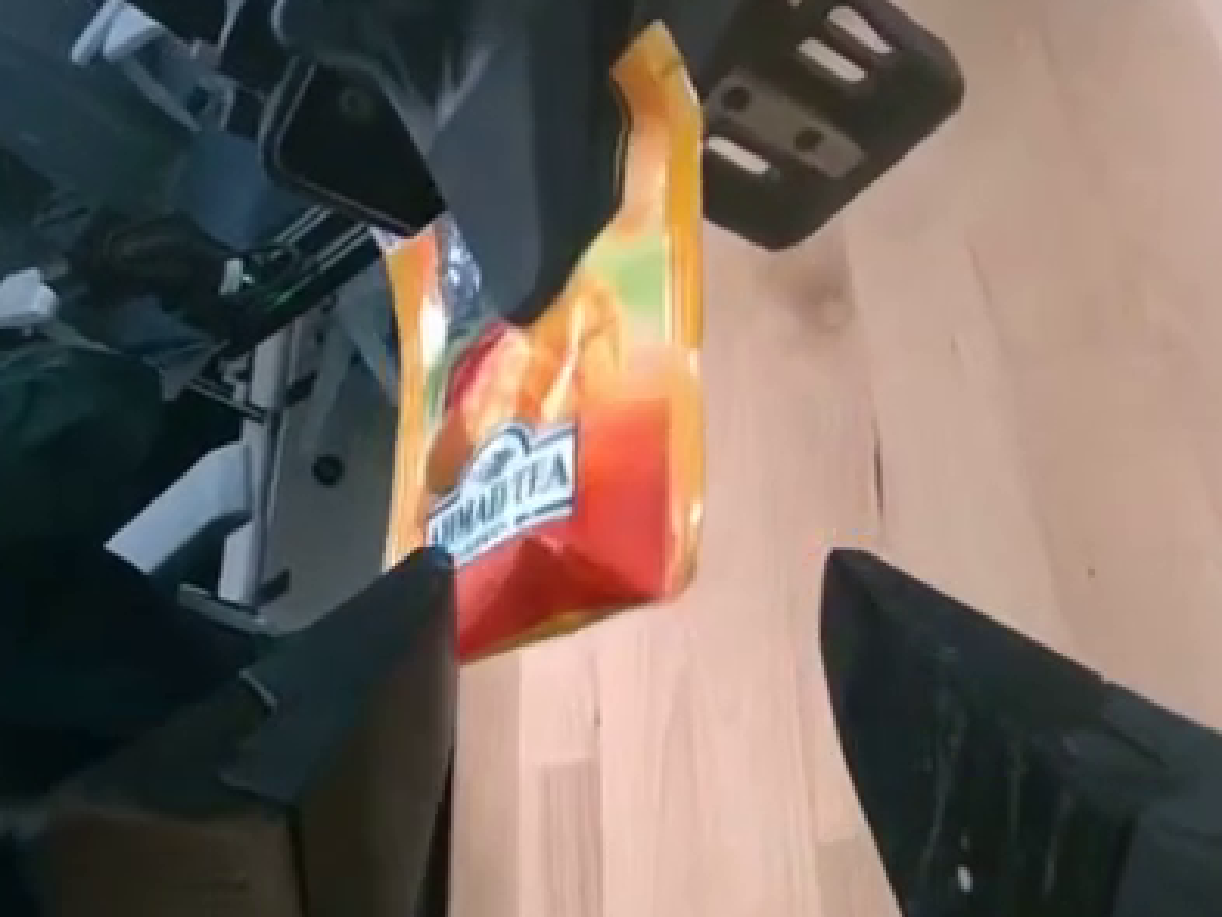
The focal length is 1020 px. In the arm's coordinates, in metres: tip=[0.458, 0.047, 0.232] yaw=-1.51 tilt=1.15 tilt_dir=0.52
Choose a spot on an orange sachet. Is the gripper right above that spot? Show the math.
Orange sachet: at (548, 452)
Spot straight below the gripper: (653, 611)
Error right in the image ≈ -0.012 m
Error up in the image ≈ 0.024 m
Image right, in the arm's axes = (cos(yaw), sin(yaw)) = (cos(-1.51), sin(-1.51)) = (0.061, -0.998)
Image up, in the arm's axes = (-sin(yaw), cos(yaw)) = (0.998, 0.061)
Move = error right × image right + error up × image up = -0.012 × (0.061, -0.998) + 0.024 × (0.998, 0.061) = (0.023, 0.013) m
Goal = tip + move = (0.458, 0.047) + (0.023, 0.013) = (0.481, 0.060) m
Distance to move = √(0.023² + 0.013²) = 0.026 m
Lined up (within 0.02 m)? 0.026 ≥ 0.02, so no
